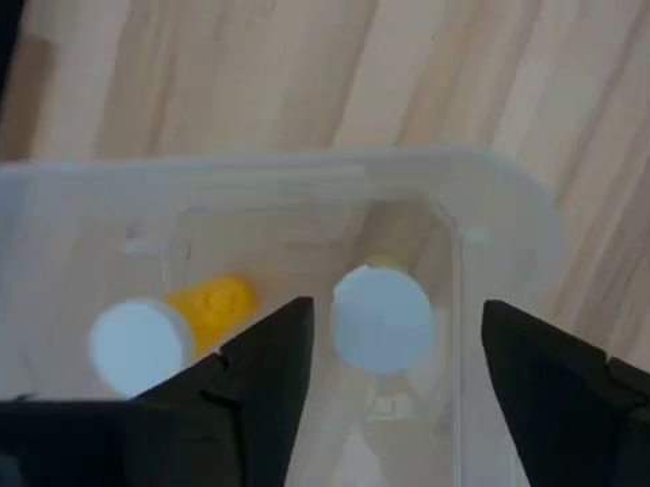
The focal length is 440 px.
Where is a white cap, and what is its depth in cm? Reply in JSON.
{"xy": [140, 333], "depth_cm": 11.4}
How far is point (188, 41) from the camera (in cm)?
16.9
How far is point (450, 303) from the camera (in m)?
0.175
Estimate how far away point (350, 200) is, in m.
0.173
